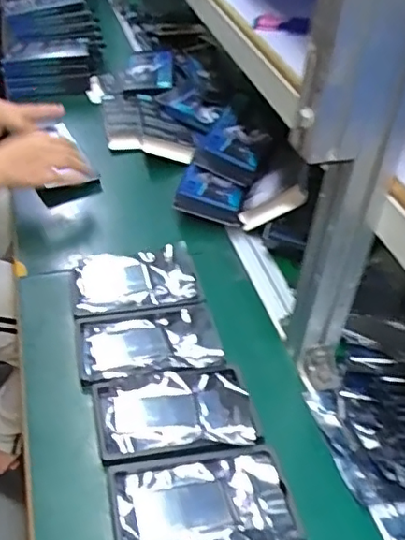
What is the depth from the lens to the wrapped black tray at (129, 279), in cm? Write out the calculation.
Opposite edges: (73, 291), (195, 272)
Actual size across the line of sight: about 15.6 cm
Size in the image = sqrt((195 - 73)^2 + (291 - 272)^2) = 123 px
Focal length: about 560 px
Distance from the camera = focal length * actual size / size in the image = 560 * 15.6 / 123 = 71.0 cm
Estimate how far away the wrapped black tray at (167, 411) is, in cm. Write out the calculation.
Opposite edges: (95, 424), (251, 403)
Actual size across the line of sight: about 15.9 cm
Size in the image = sqrt((251 - 95)^2 + (424 - 403)^2) = 157 px
Distance from the camera = focal length * actual size / size in the image = 560 * 15.9 / 157 = 56.7 cm
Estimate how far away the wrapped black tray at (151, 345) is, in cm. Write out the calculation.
Opposite edges: (77, 355), (218, 335)
Actual size across the line of sight: about 16.2 cm
Size in the image = sqrt((218 - 77)^2 + (355 - 335)^2) = 142 px
Distance from the camera = focal length * actual size / size in the image = 560 * 16.2 / 142 = 63.9 cm
